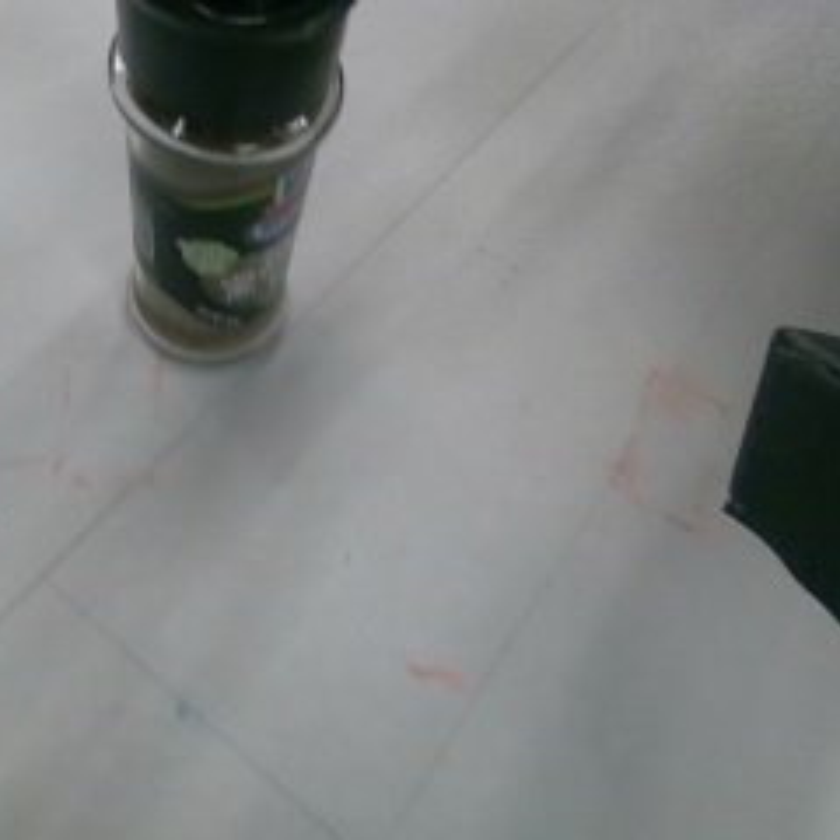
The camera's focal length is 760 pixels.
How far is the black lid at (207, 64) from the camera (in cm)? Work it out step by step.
True span ≈ 3.4 cm
Endpoints: (127, 64), (337, 64)
Span in the image = 337 − 127 = 210 px
Distance from the camera = focal length × true span / span in the image = 760 × 3.4 / 210 = 12.3 cm
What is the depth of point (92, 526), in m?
0.175
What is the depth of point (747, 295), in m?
0.239
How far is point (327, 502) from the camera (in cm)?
18.7
